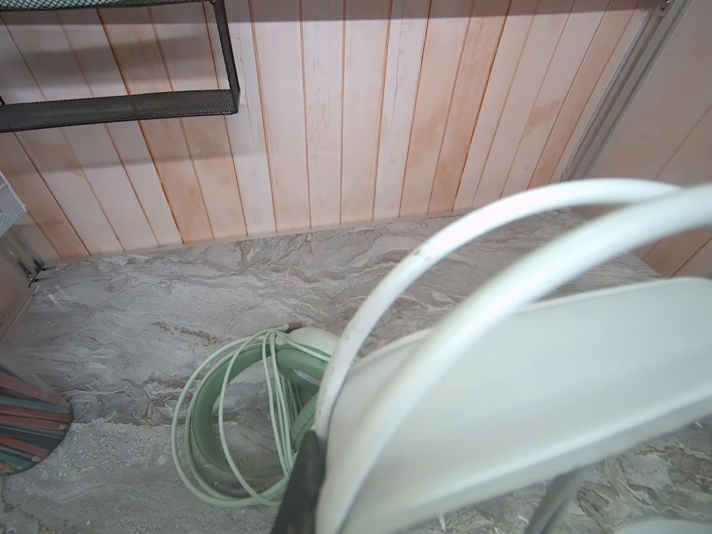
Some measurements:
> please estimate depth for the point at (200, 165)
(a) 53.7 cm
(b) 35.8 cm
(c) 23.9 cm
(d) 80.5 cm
a
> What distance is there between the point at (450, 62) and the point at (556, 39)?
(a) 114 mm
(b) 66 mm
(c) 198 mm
c
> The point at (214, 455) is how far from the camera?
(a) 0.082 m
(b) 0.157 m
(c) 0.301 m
c
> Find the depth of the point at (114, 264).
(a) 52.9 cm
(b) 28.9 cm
a
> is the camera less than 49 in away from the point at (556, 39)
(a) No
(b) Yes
b
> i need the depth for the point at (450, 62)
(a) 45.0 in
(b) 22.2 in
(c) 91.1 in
b
